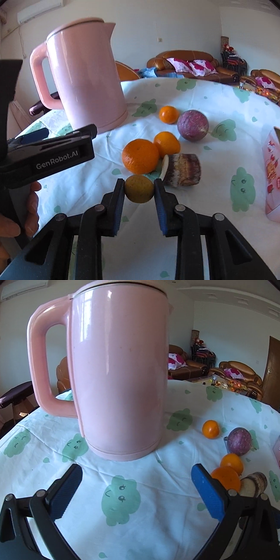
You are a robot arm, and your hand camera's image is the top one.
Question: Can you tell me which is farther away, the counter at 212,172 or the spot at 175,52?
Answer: The spot at 175,52.

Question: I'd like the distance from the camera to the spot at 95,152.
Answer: Roughly 8 inches.

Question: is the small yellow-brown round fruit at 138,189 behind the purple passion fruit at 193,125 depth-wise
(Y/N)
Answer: N.

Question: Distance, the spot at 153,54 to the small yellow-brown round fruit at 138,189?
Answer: Roughly 111 inches.

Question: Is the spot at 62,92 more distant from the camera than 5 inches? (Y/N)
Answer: Y.

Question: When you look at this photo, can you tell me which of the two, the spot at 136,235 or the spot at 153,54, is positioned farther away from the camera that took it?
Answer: The spot at 153,54.

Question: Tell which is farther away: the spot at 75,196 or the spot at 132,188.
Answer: The spot at 75,196.

